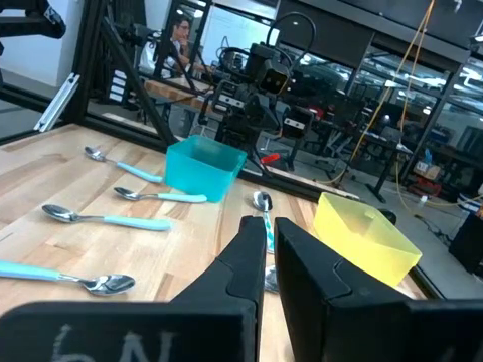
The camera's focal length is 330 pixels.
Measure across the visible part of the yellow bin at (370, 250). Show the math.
Actual size ≈ 18.9 cm
Opposite edges: (319, 204), (410, 269)
Size in pixels = √((410 - 319)² + (269 - 204)²) = 112 px
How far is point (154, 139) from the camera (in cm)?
75.9
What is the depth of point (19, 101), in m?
0.728
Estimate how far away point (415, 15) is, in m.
4.143
